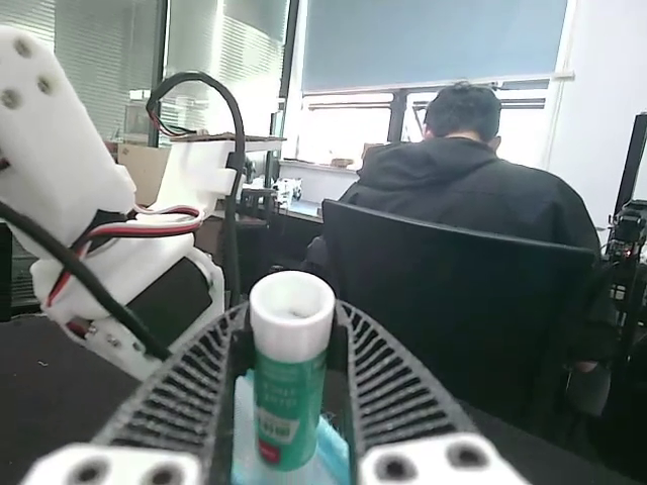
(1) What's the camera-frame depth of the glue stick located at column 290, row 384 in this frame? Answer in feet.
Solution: 0.4 ft
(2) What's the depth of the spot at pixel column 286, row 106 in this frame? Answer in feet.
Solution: 11.2 ft
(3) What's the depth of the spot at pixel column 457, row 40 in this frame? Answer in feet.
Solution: 8.1 ft
